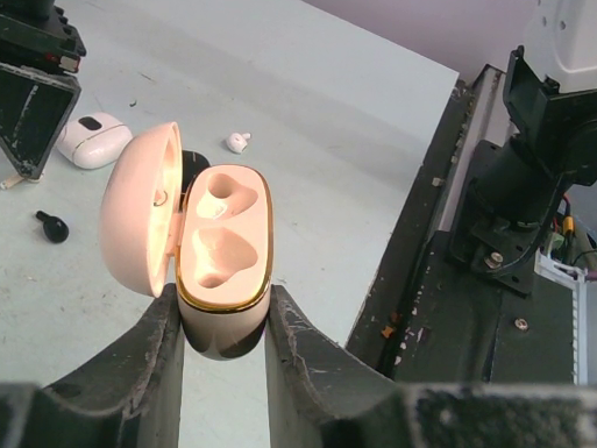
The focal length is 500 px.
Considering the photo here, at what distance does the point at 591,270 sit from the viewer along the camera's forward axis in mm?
461

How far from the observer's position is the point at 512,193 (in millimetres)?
435

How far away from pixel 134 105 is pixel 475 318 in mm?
328

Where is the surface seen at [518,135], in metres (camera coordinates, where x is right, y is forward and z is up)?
(0.180, 0.439, 0.073)

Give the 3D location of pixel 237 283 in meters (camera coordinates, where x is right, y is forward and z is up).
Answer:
(-0.014, 0.110, -0.013)

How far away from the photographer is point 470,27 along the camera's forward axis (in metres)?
0.69

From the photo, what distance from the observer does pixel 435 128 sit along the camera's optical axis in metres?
0.56

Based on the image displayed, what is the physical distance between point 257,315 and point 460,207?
0.37 metres

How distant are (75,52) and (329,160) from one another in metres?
0.25

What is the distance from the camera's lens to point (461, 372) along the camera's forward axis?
1.120 feet

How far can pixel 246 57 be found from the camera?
0.55m

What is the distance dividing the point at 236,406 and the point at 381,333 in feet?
0.41

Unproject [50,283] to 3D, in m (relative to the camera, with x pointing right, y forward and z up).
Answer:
(-0.152, 0.290, -0.036)

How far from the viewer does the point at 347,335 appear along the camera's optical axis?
1.105ft

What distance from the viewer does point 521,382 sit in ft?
1.15

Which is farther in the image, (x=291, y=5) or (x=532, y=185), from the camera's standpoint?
(x=291, y=5)

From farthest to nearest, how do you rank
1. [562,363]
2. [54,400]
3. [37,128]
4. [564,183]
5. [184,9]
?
[184,9] → [564,183] → [562,363] → [37,128] → [54,400]

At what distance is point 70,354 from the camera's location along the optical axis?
26.5cm

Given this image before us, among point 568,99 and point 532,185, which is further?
point 532,185

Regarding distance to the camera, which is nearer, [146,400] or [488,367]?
[146,400]

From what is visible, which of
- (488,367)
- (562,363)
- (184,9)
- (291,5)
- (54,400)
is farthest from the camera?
(291,5)

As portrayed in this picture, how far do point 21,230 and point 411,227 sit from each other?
309mm

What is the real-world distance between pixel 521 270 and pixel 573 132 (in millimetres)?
112
